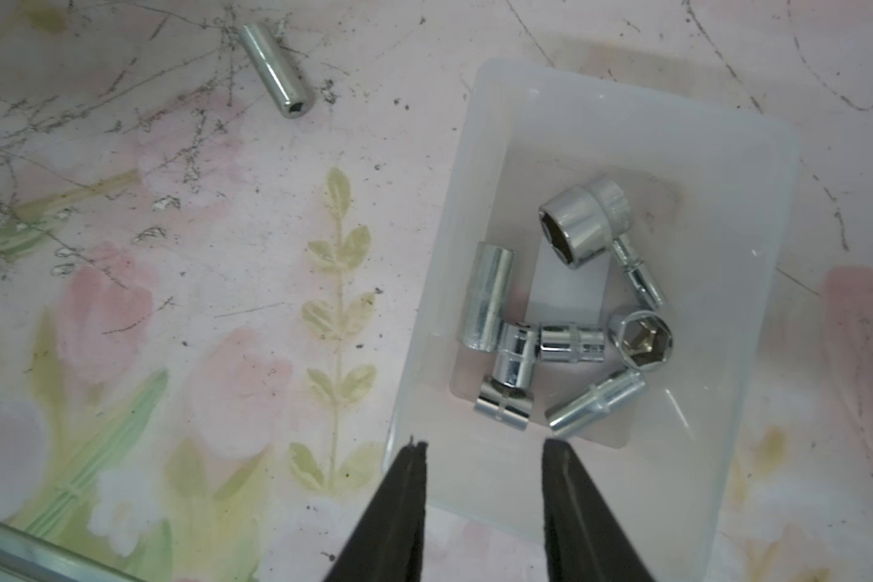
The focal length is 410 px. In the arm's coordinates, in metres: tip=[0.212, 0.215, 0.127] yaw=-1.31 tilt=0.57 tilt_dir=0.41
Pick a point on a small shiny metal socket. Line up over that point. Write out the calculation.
Small shiny metal socket: pixel (279, 75)
Spot straight below the gripper: (502, 368)
Offset right in the picture ~ -0.117 m
Offset up in the picture ~ 0.137 m
Picture right, in the arm's axes = (cos(yaw), sin(yaw)) = (cos(-1.31), sin(-1.31)) = (0.258, -0.966)
Picture up, in the arm's axes = (-sin(yaw), cos(yaw)) = (0.966, 0.258)
Move = offset right * picture right + offset up * picture up = -0.117 * (0.258, -0.966) + 0.137 * (0.966, 0.258) = (0.102, 0.148) m
Target = tip + move = (0.212, 0.215) + (0.102, 0.148) = (0.314, 0.363) m
Distance to move = sqrt(0.102**2 + 0.148**2) = 0.180 m
Already lined up (within 0.02 m)? 0.180 >= 0.02, so no
